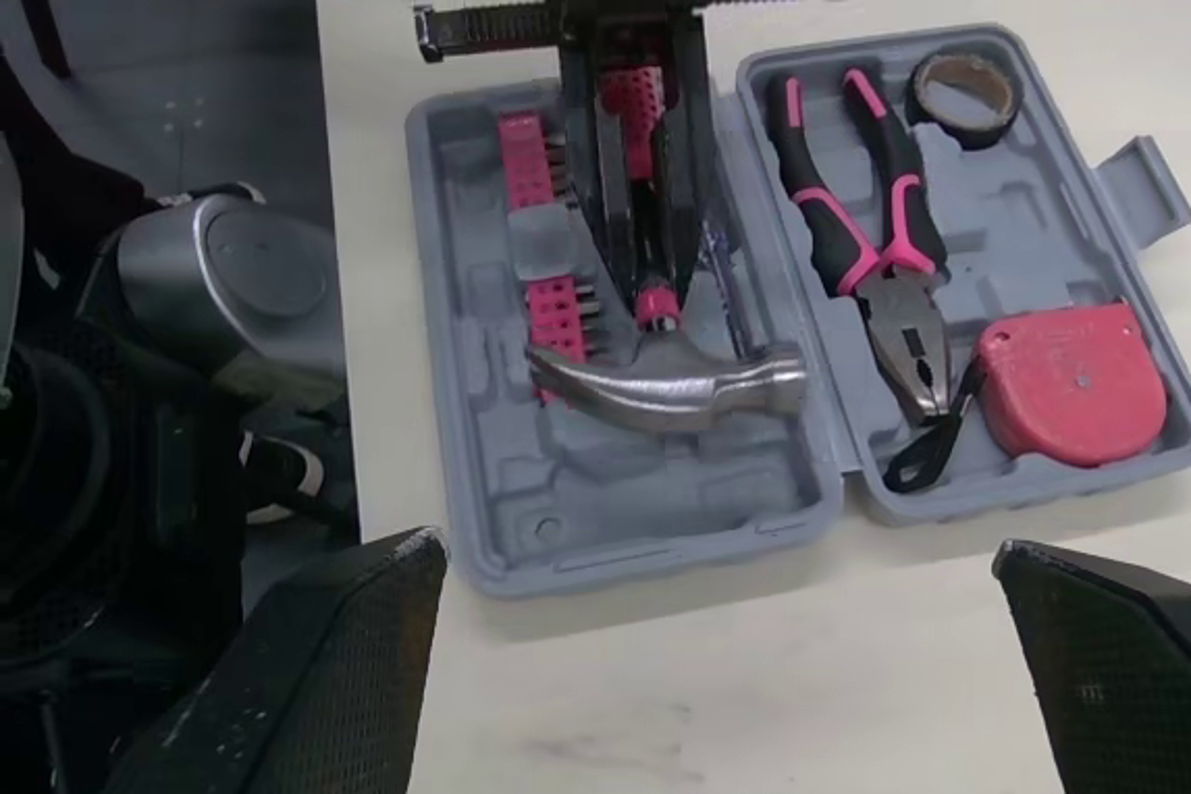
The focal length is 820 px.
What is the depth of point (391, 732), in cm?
8.1
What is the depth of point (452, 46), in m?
0.23
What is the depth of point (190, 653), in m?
0.30
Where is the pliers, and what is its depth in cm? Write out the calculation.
Pixel: (888, 279)
Endpoints: (813, 264), (932, 219)
Span in pixels = √((932 - 813)² + (264 - 219)²) = 127 px
True span ≈ 4.7 cm
Distance from the camera = focal length · true span / span in pixels = 820 · 4.7 / 127 = 30.3 cm
